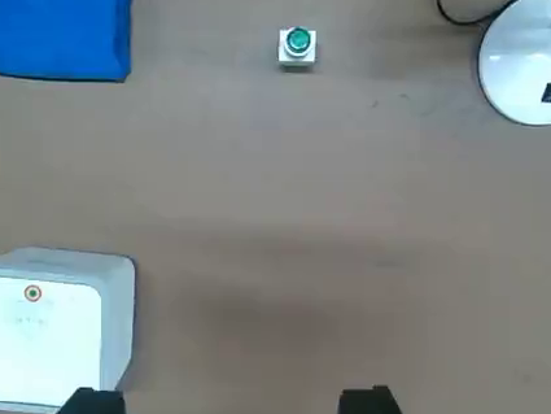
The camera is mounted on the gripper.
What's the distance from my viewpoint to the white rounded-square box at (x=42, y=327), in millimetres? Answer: roughly 478mm
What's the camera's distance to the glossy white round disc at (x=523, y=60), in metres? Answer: roughly 0.552m
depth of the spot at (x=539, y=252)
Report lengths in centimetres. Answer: roughly 59.4cm
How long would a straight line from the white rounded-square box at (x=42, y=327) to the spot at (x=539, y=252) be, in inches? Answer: roughly 22.0in
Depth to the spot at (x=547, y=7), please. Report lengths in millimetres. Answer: roughly 543mm
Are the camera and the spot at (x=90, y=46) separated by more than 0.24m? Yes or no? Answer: yes
